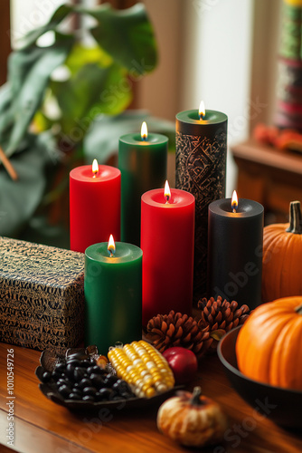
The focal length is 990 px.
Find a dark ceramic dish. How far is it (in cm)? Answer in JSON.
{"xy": [79, 404], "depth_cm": 114.2}
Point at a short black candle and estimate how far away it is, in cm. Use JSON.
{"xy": [235, 251], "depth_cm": 128.1}
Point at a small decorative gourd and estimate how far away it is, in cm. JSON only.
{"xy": [192, 419], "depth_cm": 108.1}
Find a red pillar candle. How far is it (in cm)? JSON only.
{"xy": [166, 252], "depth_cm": 128.2}
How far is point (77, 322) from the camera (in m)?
1.290
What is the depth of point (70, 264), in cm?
132.2
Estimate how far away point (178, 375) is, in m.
1.196
